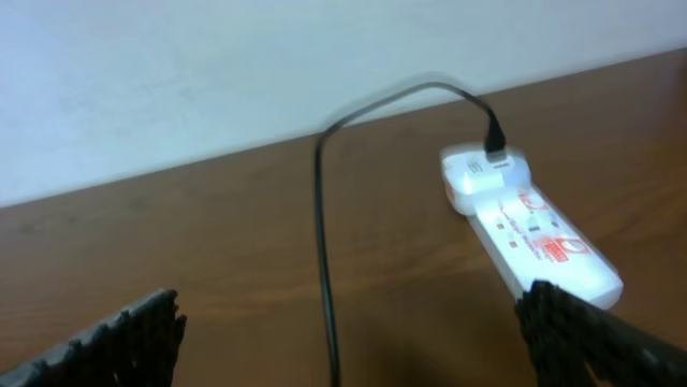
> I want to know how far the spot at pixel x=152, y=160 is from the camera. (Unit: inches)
About 23.8 in from the camera.
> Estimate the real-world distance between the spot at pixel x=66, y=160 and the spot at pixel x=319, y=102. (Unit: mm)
I'd say 450 mm.
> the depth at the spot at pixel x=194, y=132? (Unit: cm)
About 58.2 cm from the camera.
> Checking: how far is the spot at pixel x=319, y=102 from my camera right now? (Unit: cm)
The depth is 56.7 cm.
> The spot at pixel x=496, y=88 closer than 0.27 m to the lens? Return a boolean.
false
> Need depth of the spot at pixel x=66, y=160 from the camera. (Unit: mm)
The camera is 595 mm from the spot at pixel x=66, y=160.
